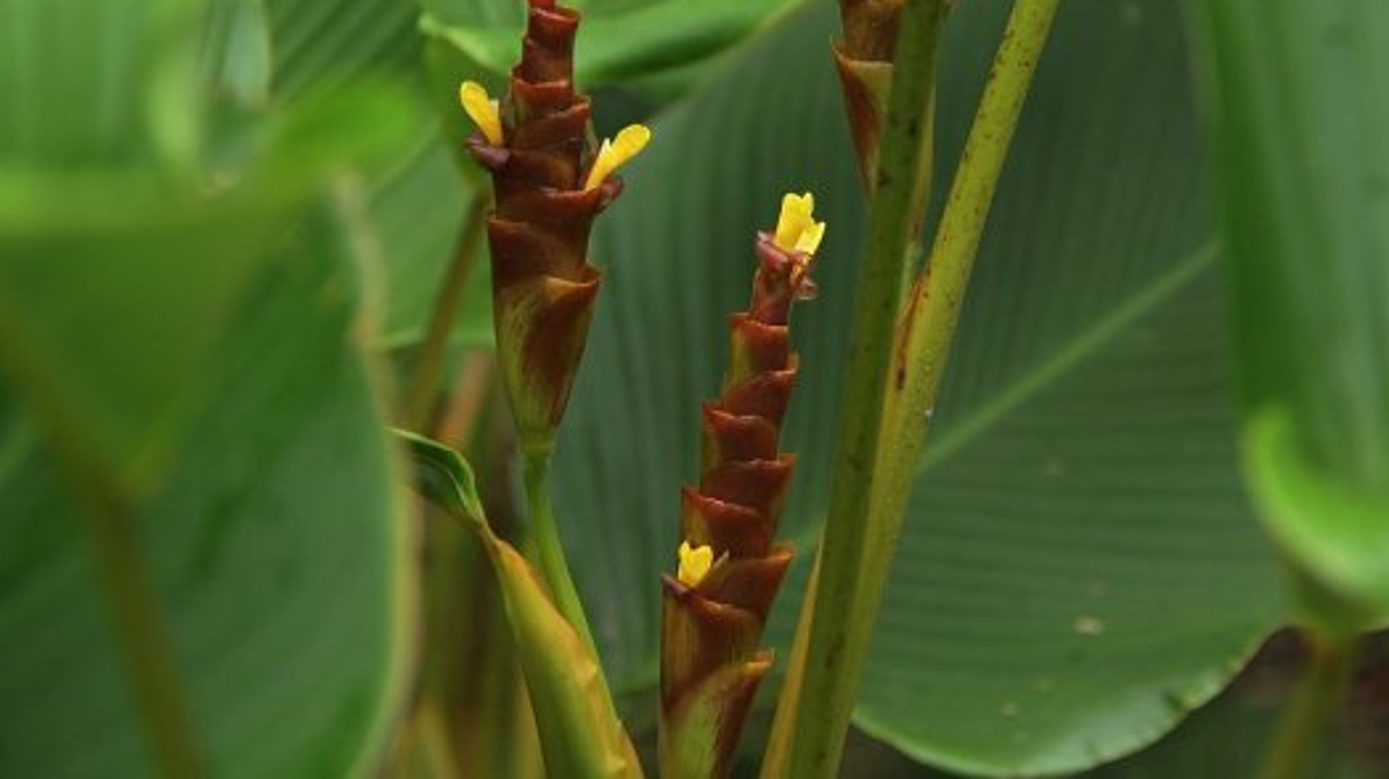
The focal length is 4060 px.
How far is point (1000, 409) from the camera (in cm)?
139.6
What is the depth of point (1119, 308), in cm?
139.3
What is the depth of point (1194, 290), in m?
1.39
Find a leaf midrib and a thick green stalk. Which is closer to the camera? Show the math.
Leaf midrib: at (1024, 388), depth ~ 139.6 cm
Thick green stalk: at (1005, 117), depth ~ 106.6 cm
Depths: 106.6 < 139.6
Answer: thick green stalk
